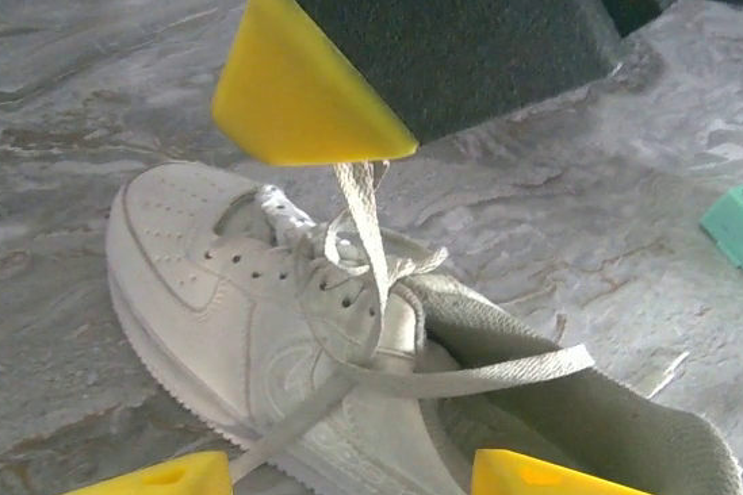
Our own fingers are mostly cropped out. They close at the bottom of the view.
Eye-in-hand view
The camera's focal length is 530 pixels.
Estimate the left/right move needed to align the gripper with the shoe at <371, 464>.
Best guess: 0.3 inches to the right.
The shoe at <371, 464>: still ahead of the fingertips after they advance 1 inch in the direction they face? Write 1 for yes and 0 for no.
1
